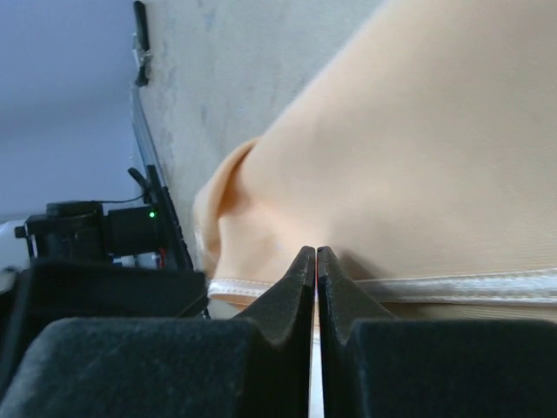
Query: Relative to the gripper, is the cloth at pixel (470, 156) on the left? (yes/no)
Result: no
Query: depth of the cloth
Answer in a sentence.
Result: The cloth sits about 0.097 m away.
